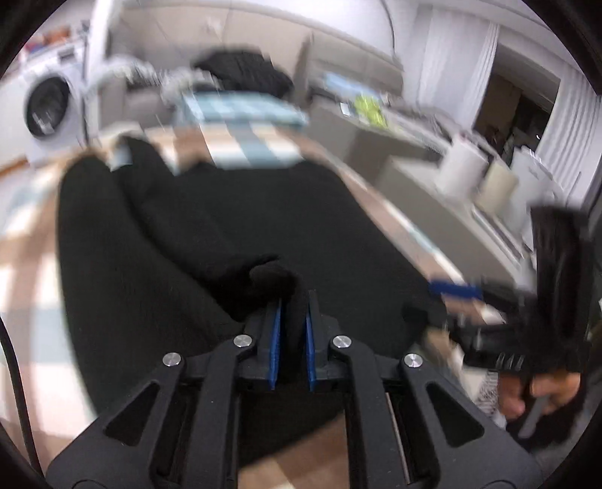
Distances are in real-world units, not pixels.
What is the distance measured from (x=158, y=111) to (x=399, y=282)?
1748mm

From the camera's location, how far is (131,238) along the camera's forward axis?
0.178 m

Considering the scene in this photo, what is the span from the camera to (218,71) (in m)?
1.345

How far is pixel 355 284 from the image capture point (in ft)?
0.785

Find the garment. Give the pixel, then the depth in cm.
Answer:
(263, 218), 28.6 cm

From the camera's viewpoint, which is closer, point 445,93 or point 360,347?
point 360,347

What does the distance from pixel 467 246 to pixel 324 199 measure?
0.311 meters

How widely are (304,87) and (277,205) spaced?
296.0 cm

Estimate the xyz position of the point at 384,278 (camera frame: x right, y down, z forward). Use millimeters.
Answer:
(106, 50, 250)

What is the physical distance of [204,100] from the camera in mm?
1114

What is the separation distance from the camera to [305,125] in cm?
110.8

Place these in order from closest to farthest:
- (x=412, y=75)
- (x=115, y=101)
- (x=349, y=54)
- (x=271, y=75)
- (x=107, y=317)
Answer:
1. (x=107, y=317)
2. (x=115, y=101)
3. (x=271, y=75)
4. (x=349, y=54)
5. (x=412, y=75)

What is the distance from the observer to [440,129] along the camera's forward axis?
2.182 m

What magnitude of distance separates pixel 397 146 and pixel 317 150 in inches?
22.06

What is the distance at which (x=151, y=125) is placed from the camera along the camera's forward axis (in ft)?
4.291

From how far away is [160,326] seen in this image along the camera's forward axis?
14.2 centimetres

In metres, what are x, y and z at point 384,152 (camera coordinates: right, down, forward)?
(0.392, -0.355, 0.890)

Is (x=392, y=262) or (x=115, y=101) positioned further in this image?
(x=115, y=101)
